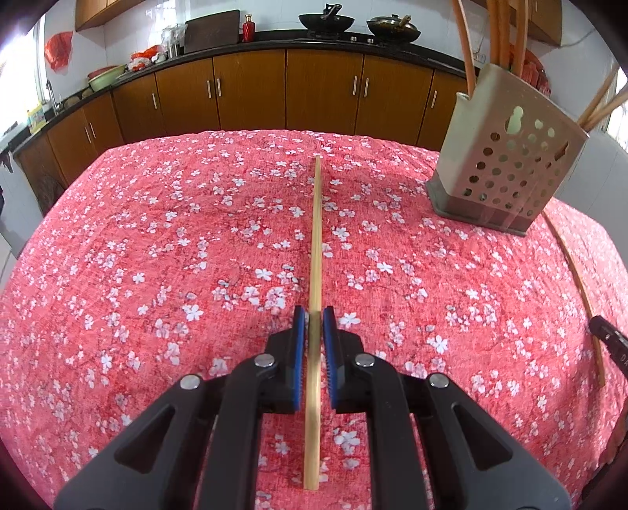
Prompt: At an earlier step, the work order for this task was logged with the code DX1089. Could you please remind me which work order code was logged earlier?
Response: Work order code DX1089

Prompt: How far are the utensil holder at <506, 165> and the red tablecloth at <156, 255> from each other in cm?
Response: 27.9

Prompt: distance from camera to the slim bamboo chopstick at <316, 243> in cm?
Response: 15.4

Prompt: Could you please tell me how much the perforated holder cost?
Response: I'm sorry, but the photo can't show what the holder cost.

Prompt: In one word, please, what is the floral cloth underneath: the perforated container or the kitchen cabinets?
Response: Container

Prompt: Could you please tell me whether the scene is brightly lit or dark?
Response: The scene is brightly lit.

